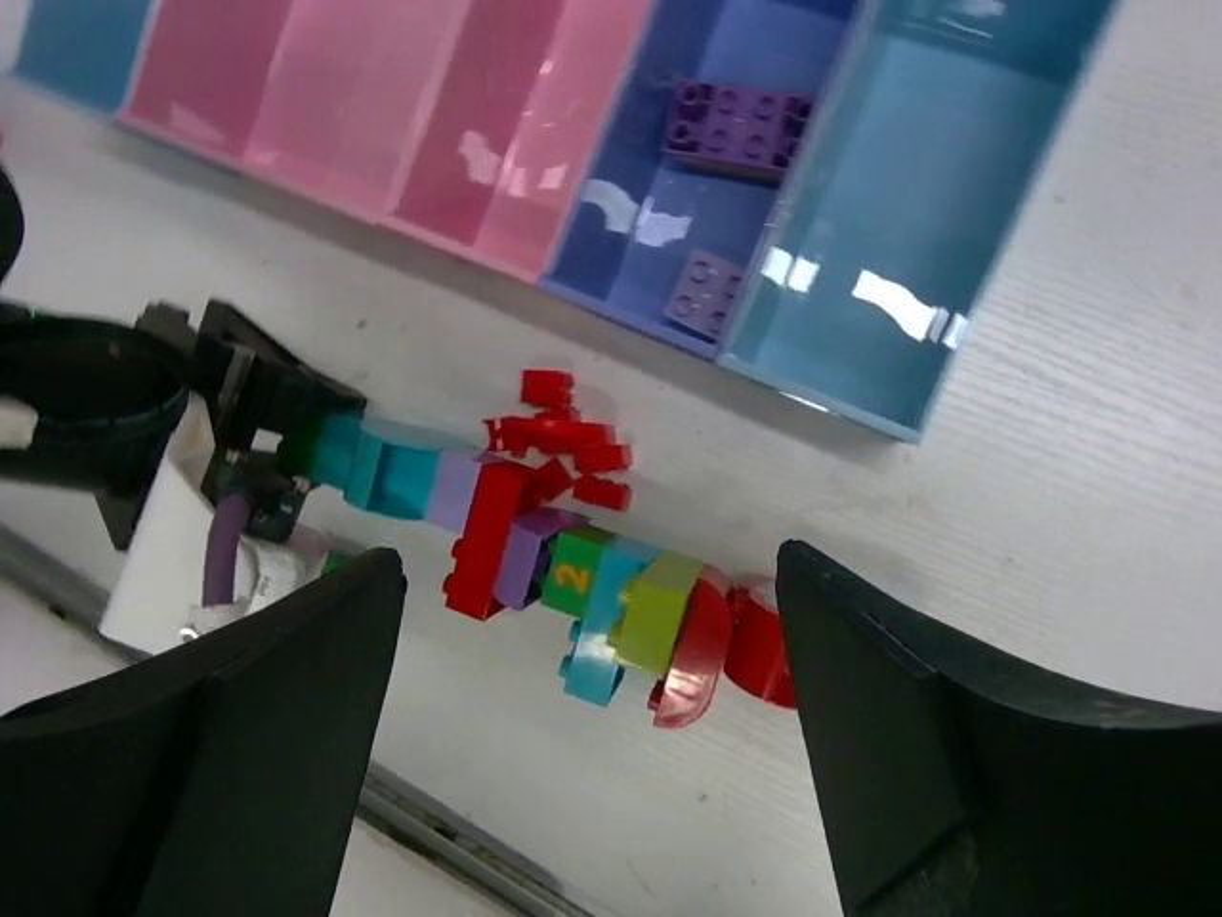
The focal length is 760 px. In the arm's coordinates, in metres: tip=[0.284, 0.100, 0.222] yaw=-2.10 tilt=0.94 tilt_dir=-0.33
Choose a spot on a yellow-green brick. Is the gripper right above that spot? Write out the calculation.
Yellow-green brick: at (659, 593)
Spot straight below the gripper: (723, 519)
Error right in the image: about -0.013 m
Error up in the image: about -0.023 m
Image right, in the arm's axes = (cos(yaw), sin(yaw)) = (cos(-2.10), sin(-2.10)) = (-0.505, -0.863)
Image up, in the arm's axes = (-sin(yaw), cos(yaw)) = (0.863, -0.505)
Move = error right * image right + error up * image up = -0.013 * (-0.505, -0.863) + (-0.023) * (0.863, -0.505) = (-0.013, 0.023) m
Target = tip + move = (0.284, 0.100) + (-0.013, 0.023) = (0.271, 0.123) m
Length of the move = sqrt((-0.013)^2 + 0.023^2) = 0.026 m
Lined up (within 0.02 m)? 0.026 >= 0.02, so no
